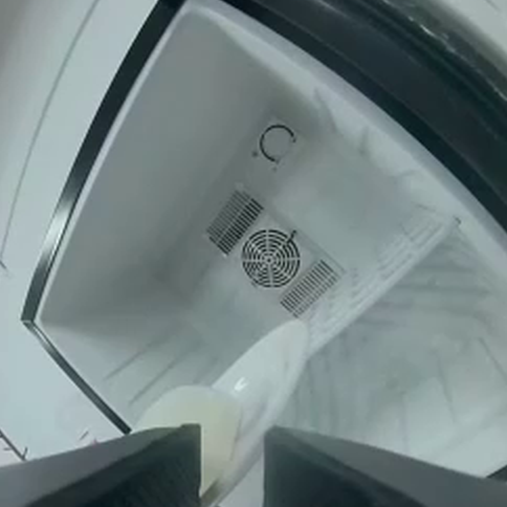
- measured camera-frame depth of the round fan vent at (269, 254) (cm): 42
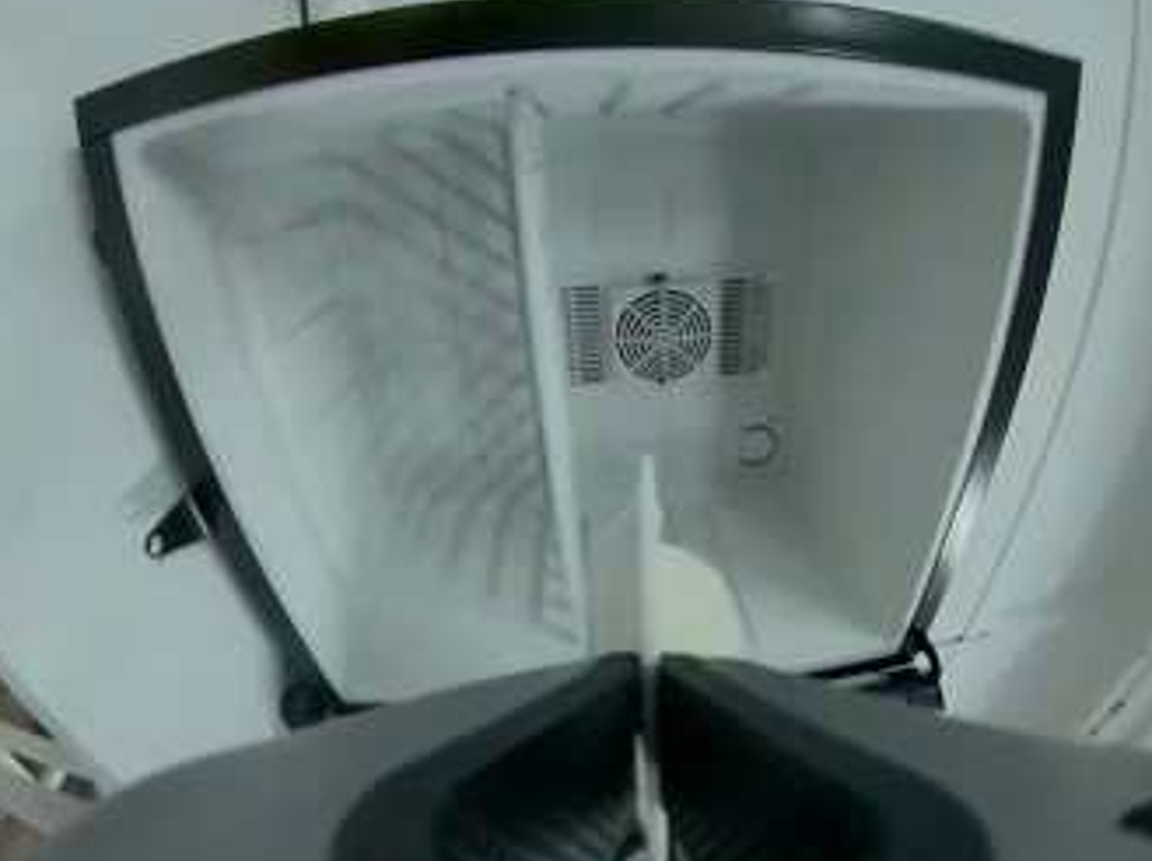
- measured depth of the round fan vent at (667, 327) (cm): 43
